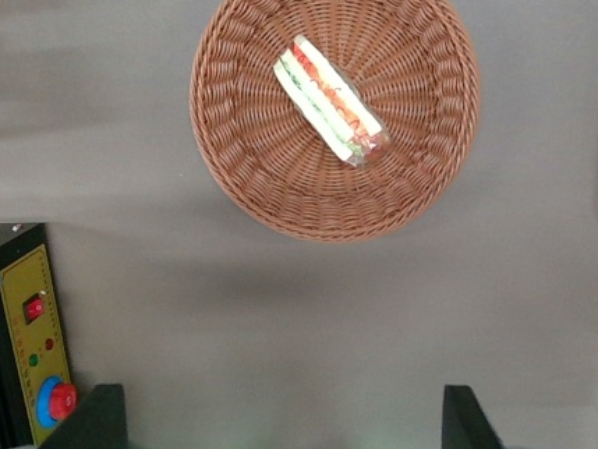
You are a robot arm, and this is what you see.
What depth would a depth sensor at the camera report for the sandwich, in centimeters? It's about 50.6 cm away.
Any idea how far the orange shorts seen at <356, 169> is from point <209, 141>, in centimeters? I can't tell, because I don't see any orange shorts.
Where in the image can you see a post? I don't see the post anywhere in the frame.
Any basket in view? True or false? true
